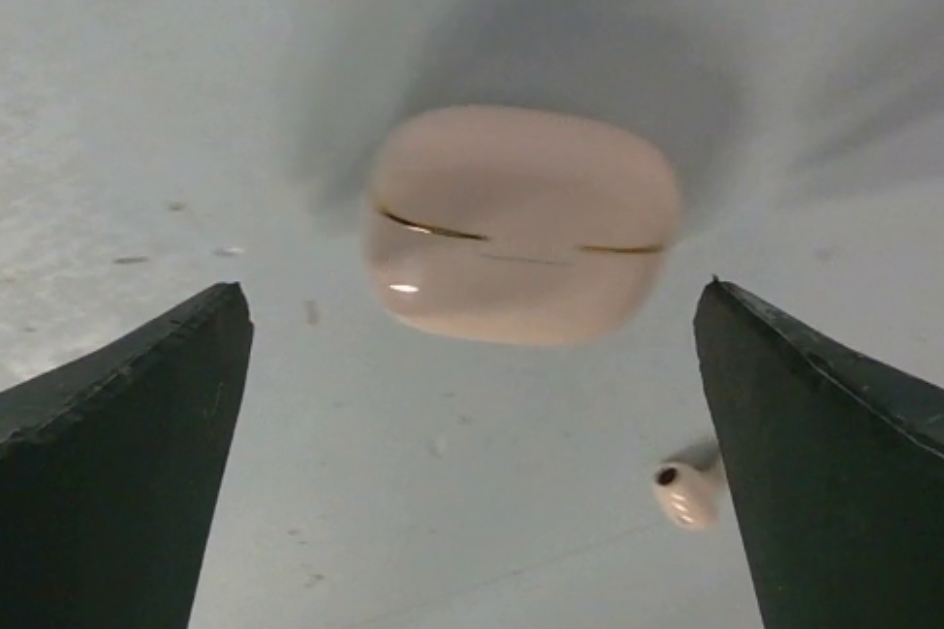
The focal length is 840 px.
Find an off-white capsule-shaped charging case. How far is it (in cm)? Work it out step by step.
Location: (521, 224)
Edges: (369, 210), (670, 243)
Size in the image = sqrt((670 - 369)^2 + (243 - 210)^2) = 303 px
Actual size ≈ 5.4 cm
Distance from the camera = focal length * actual size / size in the image = 840 * 5.4 / 303 = 15.0 cm
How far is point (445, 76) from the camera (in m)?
0.14
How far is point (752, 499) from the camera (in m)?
0.12
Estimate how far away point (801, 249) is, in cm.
17.1
